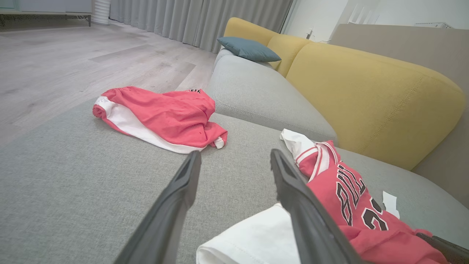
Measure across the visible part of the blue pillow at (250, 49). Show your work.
Actual size ≈ 64.3 cm
Edge pixels: (217, 38), (280, 59)
Size in the image = √((280 − 217)² + (59 − 38)²) = 66 px
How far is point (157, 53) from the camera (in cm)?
211.2
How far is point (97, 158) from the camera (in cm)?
22.5
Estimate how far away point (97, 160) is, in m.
0.22
